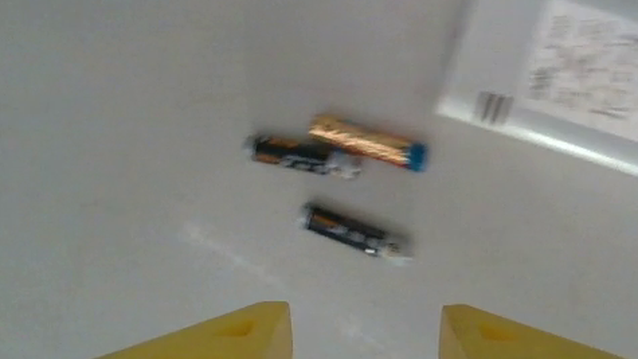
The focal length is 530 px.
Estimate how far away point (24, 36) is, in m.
0.216
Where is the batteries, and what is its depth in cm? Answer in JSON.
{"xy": [352, 234], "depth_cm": 19.1}
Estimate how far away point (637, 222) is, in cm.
17.9
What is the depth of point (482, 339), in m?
0.075
